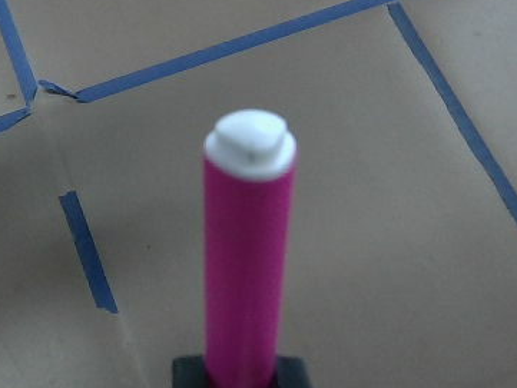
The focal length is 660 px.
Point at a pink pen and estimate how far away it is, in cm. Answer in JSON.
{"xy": [251, 146], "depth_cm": 10.9}
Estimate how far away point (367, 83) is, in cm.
41.5
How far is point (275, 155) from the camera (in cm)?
11.0
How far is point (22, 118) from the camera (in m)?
0.398
